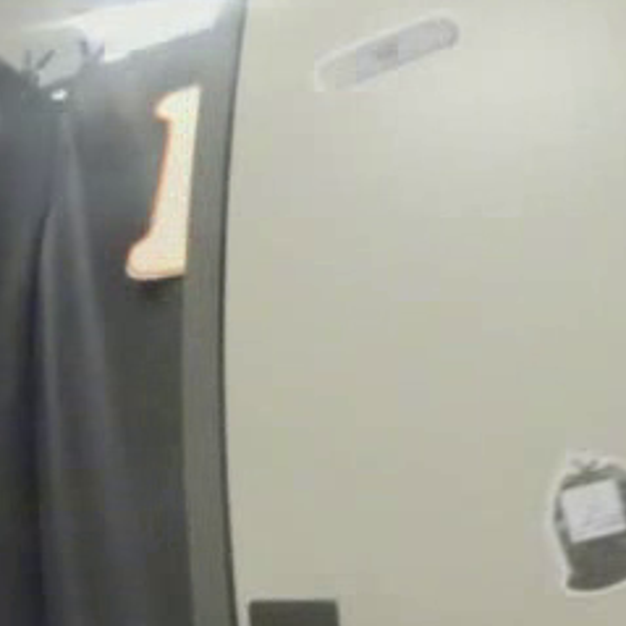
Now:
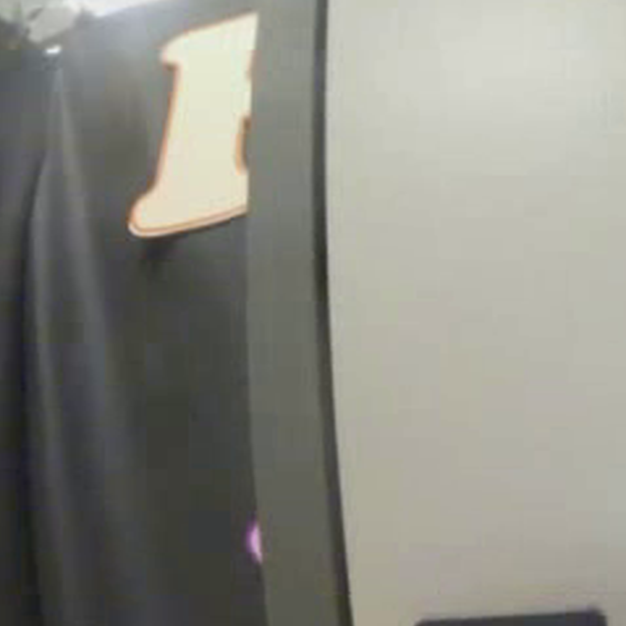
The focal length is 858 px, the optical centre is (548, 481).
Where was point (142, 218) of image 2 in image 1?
[136, 263]
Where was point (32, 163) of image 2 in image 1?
[42, 205]
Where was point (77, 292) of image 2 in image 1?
[81, 323]
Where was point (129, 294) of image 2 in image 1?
[125, 329]
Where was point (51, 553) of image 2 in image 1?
[54, 554]
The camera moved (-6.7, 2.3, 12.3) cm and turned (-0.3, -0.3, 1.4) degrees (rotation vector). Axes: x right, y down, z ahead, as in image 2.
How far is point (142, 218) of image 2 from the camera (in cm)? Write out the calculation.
Match in image 1: (136, 263)
Lens distortion: too large to triangulate
Estimated depth ≈ 74.8 cm
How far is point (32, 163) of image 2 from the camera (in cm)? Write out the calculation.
Match in image 1: (42, 205)
Lens distortion: too large to triangulate
Estimated depth ≈ 78.1 cm
